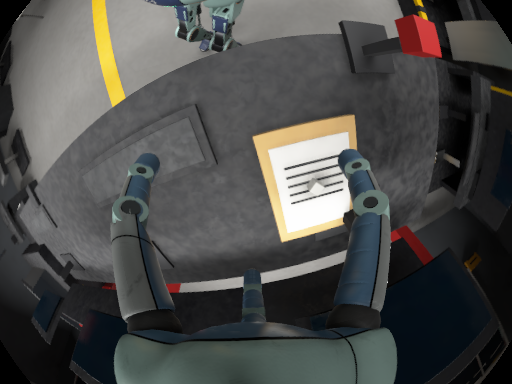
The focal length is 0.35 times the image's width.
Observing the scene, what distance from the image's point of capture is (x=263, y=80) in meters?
0.390

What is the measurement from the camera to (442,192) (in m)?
1.648

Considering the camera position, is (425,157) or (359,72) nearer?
(359,72)

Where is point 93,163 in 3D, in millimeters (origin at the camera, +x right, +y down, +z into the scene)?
(-576, -101, 439)

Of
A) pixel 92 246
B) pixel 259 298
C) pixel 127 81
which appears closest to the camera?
pixel 259 298

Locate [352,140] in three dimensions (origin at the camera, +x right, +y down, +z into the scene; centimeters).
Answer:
(28.5, -15.2, 45.7)

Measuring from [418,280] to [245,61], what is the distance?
725mm

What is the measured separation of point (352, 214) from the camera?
56.3 centimetres

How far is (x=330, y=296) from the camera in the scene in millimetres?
573

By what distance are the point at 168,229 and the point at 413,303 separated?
0.817 metres

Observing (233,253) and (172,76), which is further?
(233,253)

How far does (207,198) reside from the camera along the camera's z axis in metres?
0.555

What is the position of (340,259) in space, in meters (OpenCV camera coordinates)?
(1.119, 0.894, 2.061)

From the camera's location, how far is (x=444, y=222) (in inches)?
70.51

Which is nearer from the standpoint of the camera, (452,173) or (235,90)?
(235,90)

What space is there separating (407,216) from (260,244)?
0.757 meters

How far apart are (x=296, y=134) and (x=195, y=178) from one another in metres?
0.319

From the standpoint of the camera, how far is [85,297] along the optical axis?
0.747 metres

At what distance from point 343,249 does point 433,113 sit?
2.416ft

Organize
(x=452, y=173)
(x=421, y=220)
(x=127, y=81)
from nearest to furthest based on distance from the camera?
(x=127, y=81) → (x=452, y=173) → (x=421, y=220)

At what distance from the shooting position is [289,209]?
0.562 metres

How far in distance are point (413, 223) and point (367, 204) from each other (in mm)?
2959

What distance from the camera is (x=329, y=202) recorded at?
55.8 centimetres
